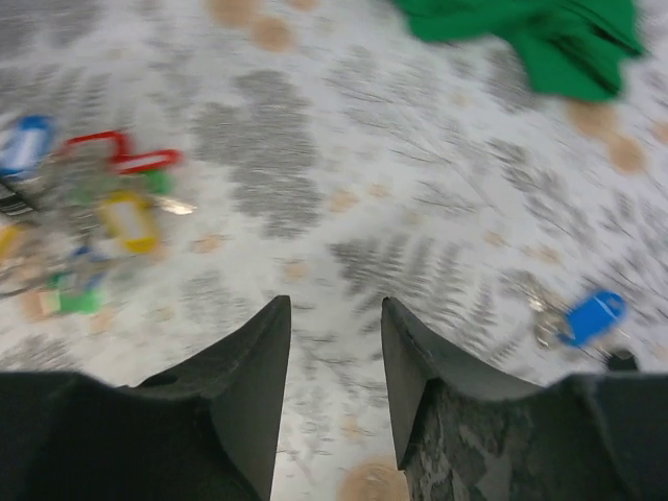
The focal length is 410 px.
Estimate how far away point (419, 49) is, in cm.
31.0
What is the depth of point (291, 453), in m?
0.258
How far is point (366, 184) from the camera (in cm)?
29.0
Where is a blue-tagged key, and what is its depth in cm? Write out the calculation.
Pixel: (31, 141)
Opposite edges: (15, 178), (41, 115)
Span in the image = √((41 − 15)² + (178 − 115)²) = 68 px
Actual span ≈ 4.9 cm
Depth = focal length × actual span ÷ span in the image = 410 × 4.9 ÷ 68 = 29.5 cm
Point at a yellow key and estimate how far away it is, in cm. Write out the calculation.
Pixel: (123, 211)
Opposite edges: (113, 194), (151, 251)
Span in the image = √((151 − 113)² + (251 − 194)²) = 69 px
Actual span ≈ 4.7 cm
Depth = focal length × actual span ÷ span in the image = 410 × 4.7 ÷ 69 = 27.9 cm
